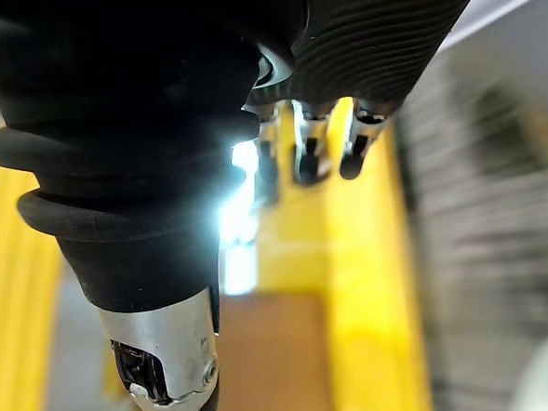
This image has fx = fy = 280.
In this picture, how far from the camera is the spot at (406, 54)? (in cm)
8.3 cm
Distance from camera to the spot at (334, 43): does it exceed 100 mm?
nope
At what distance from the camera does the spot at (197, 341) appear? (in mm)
77 mm
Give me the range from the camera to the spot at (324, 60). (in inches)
3.3 in
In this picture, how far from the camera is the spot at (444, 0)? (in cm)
6.9 cm
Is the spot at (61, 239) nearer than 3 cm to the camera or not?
nope
